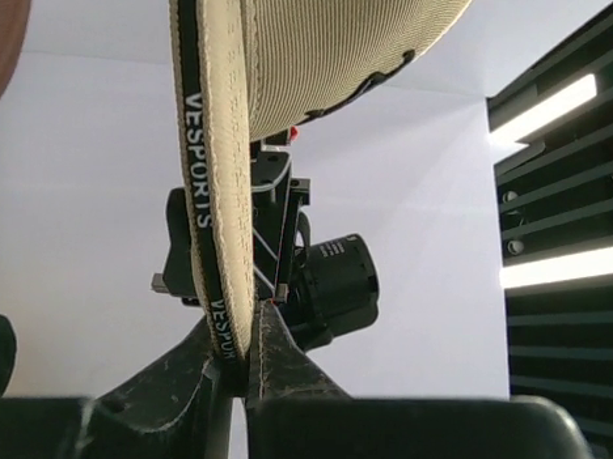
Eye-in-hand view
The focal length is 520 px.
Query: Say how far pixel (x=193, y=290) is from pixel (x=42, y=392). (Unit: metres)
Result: 0.630 m
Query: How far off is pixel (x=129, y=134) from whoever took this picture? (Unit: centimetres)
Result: 88.9 cm
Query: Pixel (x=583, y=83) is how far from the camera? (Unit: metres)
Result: 2.460 m
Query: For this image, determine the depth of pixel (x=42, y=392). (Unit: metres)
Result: 0.755 m
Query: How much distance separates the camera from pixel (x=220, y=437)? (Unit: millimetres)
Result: 89 mm
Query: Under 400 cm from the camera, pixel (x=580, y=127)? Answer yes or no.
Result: yes
